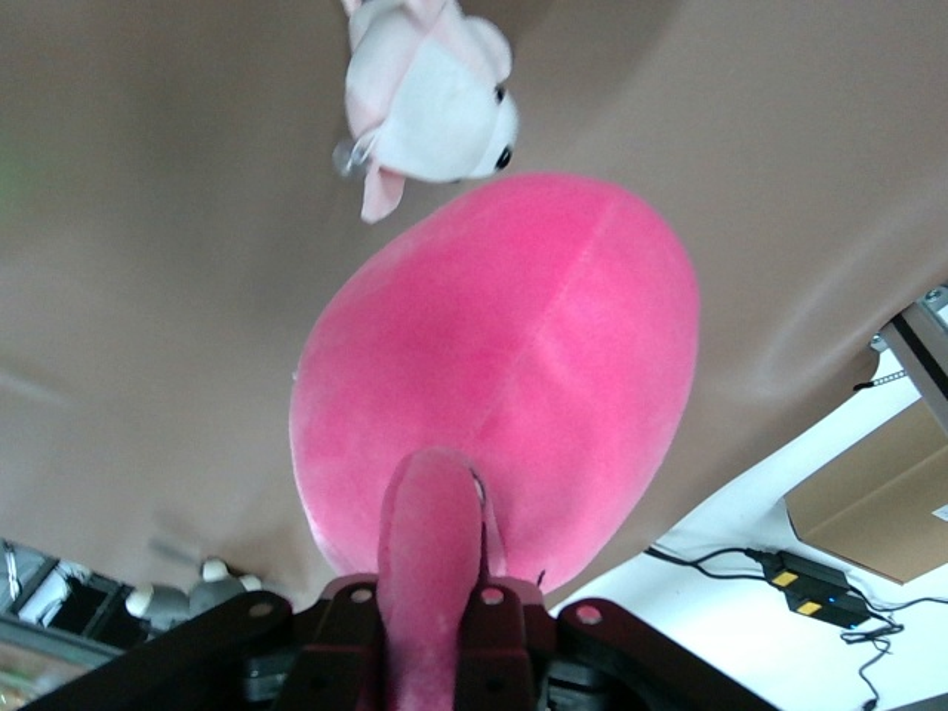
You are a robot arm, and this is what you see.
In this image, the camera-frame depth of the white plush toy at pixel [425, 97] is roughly 34cm.
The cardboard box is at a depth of 66cm.
